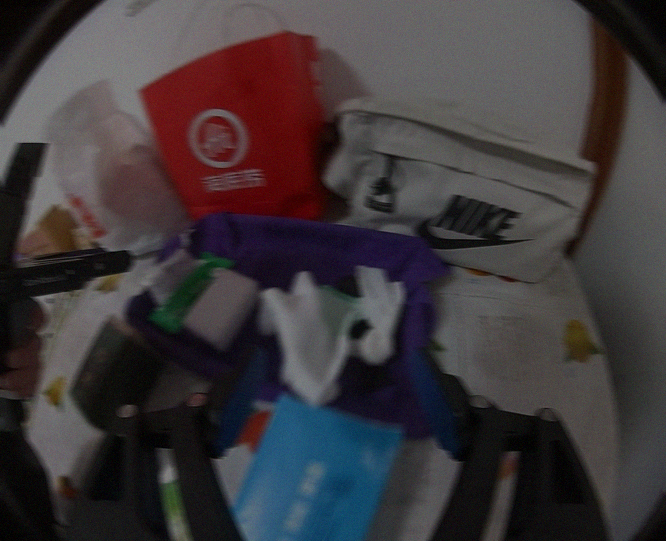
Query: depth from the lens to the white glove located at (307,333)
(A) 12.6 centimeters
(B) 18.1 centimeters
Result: (B) 18.1 centimeters
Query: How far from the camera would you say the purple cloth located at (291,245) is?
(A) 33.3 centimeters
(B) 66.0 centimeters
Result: (A) 33.3 centimeters
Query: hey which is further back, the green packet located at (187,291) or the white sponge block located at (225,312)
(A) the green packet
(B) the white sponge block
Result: (A) the green packet
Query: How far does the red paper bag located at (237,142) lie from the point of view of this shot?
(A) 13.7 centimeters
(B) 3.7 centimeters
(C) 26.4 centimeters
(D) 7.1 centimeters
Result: (C) 26.4 centimeters
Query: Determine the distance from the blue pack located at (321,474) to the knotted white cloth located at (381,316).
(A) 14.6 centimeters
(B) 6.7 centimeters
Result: (A) 14.6 centimeters
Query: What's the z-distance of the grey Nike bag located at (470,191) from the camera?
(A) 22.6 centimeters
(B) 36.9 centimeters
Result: (A) 22.6 centimeters
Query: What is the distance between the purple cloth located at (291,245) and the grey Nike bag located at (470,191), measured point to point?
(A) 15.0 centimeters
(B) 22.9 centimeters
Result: (B) 22.9 centimeters
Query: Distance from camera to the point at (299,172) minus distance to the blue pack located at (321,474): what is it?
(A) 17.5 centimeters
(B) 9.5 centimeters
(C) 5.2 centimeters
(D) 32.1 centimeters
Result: (A) 17.5 centimeters
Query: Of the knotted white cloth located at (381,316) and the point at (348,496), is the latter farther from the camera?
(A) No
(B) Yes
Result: (A) No
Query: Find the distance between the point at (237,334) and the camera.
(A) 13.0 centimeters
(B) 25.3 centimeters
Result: (B) 25.3 centimeters
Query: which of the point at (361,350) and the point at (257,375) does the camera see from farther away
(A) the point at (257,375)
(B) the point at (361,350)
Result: (B) the point at (361,350)
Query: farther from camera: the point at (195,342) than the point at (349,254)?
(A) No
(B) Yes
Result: (A) No
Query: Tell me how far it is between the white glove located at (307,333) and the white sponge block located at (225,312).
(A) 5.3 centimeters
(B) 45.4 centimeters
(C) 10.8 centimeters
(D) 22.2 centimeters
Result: (C) 10.8 centimeters
